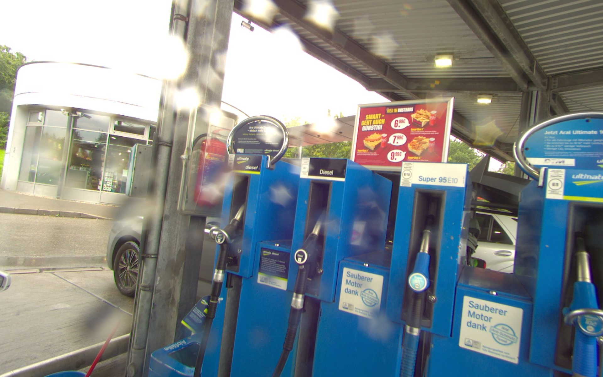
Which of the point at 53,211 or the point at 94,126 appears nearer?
the point at 53,211

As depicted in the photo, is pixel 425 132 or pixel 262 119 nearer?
pixel 425 132

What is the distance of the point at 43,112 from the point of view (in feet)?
43.9

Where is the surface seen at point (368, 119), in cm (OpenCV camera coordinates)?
(28, -32, 133)

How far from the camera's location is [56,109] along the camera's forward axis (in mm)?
13194

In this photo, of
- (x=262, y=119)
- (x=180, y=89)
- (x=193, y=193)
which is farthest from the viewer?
(x=180, y=89)

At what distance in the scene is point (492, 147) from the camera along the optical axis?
14184 mm

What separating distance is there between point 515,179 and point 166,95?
241cm

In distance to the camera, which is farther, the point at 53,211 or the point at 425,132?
the point at 53,211

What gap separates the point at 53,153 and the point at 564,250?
22606 millimetres

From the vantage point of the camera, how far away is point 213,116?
1947mm

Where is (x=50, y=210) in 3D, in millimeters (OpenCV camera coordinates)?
(-7441, 395, 9125)

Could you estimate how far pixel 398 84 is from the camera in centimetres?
137

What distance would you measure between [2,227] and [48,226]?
0.88 m

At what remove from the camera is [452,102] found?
1278 millimetres

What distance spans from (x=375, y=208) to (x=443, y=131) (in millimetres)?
435

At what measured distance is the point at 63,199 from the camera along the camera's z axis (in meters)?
12.9

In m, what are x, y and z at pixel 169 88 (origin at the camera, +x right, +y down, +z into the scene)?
(-0.86, -0.67, 2.00)

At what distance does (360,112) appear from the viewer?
131 cm

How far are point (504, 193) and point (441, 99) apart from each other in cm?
145

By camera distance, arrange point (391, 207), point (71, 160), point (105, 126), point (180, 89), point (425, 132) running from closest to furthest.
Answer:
point (425, 132), point (391, 207), point (180, 89), point (71, 160), point (105, 126)

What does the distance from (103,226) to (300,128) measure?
334 inches

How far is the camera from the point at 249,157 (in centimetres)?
142
